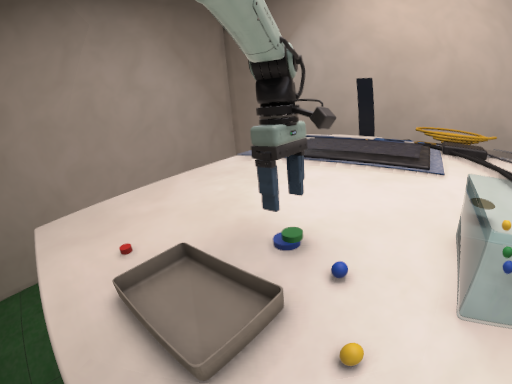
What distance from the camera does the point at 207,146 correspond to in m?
2.67

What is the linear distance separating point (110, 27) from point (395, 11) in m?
2.40

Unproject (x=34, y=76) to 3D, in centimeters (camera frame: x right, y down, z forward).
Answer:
(-167.5, -87.3, 117.7)

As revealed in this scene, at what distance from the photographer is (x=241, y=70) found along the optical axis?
256.2 cm

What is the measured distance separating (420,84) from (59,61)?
9.339ft

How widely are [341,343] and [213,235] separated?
346mm

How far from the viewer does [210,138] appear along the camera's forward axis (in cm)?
268.1

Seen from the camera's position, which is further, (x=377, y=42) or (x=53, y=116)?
(x=377, y=42)

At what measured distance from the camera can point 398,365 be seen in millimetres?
183

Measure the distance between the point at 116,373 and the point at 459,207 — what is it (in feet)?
2.49

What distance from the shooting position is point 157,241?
0.50 m

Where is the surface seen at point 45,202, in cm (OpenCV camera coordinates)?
(-164.3, 8.2, 143.1)

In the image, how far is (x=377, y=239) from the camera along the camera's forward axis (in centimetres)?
42.3

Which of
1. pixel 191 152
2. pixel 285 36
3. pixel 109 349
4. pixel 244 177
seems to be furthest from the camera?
pixel 191 152

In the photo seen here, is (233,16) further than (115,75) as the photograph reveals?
No

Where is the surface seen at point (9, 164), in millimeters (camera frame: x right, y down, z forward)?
(-1814, -202, 1156)

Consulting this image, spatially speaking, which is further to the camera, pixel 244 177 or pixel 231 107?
pixel 231 107

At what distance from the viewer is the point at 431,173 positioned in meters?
0.74

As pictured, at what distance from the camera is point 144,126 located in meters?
2.05

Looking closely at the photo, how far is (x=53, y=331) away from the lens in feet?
0.78

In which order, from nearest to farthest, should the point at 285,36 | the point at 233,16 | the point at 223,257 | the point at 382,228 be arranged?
the point at 233,16
the point at 223,257
the point at 382,228
the point at 285,36

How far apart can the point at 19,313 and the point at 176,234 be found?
1764 mm

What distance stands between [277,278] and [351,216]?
25.8cm
